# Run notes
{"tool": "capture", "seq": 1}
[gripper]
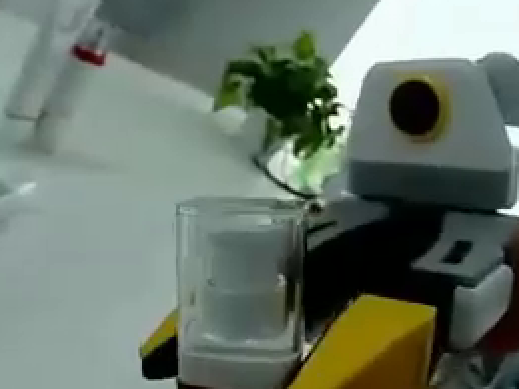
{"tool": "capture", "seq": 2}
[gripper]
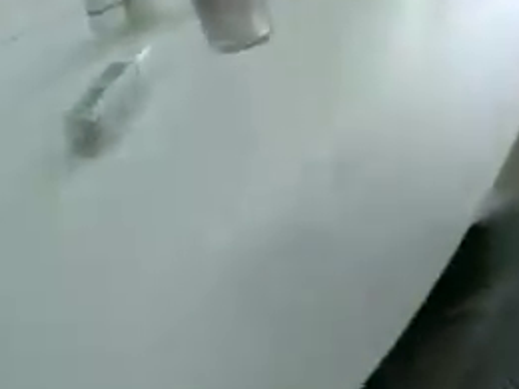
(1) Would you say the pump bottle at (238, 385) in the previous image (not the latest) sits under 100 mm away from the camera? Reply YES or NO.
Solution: YES.
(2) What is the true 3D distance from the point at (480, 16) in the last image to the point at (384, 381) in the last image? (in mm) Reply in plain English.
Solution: Straight line: 523 mm.
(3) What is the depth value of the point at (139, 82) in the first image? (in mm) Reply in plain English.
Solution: Looks like 1135 mm.
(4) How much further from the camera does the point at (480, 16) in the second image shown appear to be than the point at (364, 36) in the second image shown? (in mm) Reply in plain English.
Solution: It's 79 mm farther away.
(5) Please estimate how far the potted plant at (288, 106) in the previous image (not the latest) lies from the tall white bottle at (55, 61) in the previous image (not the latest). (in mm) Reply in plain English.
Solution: The distance is about 836 mm.
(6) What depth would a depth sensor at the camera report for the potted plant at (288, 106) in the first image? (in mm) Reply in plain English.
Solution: 1164 mm or so.
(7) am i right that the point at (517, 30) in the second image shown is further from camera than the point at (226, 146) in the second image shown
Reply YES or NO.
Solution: YES.
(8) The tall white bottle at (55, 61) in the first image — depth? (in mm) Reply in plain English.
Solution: 387 mm, roughly.
